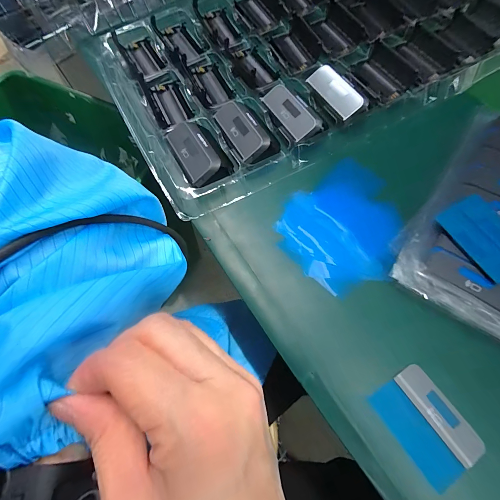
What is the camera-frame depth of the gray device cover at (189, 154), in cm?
29.3
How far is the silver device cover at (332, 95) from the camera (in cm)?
32.2
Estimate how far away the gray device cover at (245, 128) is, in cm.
30.1
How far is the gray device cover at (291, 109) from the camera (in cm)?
31.0
